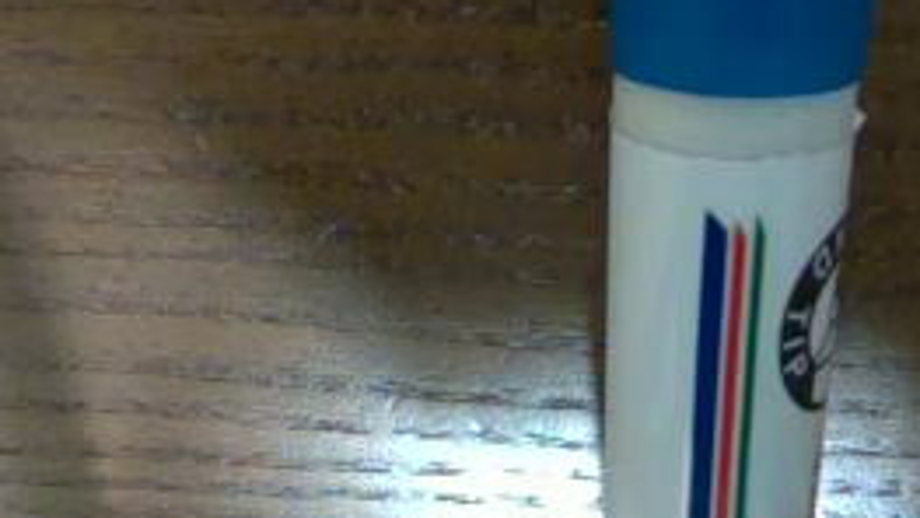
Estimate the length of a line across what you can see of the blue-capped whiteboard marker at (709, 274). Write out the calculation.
True size ≈ 1.3 cm
Endpoints: (609, 270), (833, 279)
Apparent size = √((833 - 609)² + (279 - 270)²) = 224 px
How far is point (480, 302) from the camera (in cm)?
8.4
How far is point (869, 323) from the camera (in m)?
0.083
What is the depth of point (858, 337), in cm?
8.4
